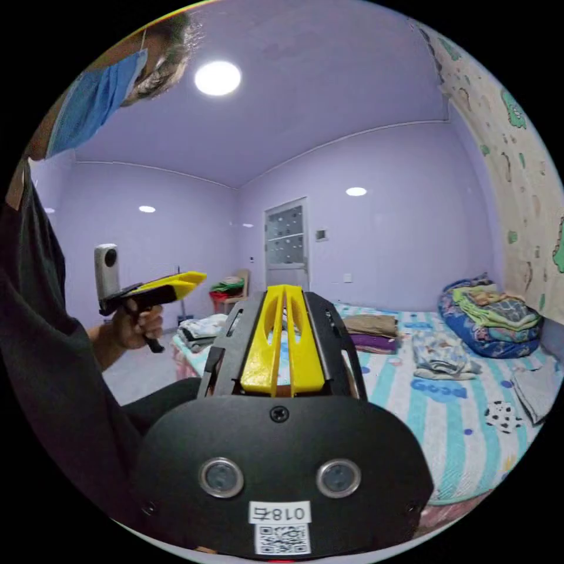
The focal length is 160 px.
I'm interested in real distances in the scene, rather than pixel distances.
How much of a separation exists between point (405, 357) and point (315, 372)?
2.802 feet

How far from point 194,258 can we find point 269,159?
206.8cm

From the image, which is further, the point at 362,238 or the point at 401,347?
the point at 362,238

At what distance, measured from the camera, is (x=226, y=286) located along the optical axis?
8.890 ft

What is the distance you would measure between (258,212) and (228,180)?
986 millimetres

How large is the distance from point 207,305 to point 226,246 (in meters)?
1.17

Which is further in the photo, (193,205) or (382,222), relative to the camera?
(193,205)

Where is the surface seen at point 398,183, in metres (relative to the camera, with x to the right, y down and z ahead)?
(1.219, -1.095, 1.293)

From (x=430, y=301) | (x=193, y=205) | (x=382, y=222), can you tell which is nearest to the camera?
(x=430, y=301)

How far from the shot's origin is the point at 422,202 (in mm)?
1177

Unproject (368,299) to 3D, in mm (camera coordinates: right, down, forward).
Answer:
(934, 138, 1685)

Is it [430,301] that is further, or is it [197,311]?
[197,311]

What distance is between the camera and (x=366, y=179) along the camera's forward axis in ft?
4.96

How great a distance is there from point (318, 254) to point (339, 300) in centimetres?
64.1

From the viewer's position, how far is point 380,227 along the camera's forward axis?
151.1 cm

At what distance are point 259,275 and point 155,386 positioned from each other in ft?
7.34

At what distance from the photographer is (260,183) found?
2.66m

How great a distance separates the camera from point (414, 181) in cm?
117.6

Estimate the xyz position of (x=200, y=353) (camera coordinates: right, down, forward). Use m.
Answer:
(-0.412, 0.325, 0.717)

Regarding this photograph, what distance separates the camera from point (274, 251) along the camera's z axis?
102.39 inches

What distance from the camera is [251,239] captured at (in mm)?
2930

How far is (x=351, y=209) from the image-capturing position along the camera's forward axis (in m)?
1.70

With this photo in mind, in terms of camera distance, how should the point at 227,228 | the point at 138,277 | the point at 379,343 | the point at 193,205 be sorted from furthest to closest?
1. the point at 227,228
2. the point at 193,205
3. the point at 138,277
4. the point at 379,343
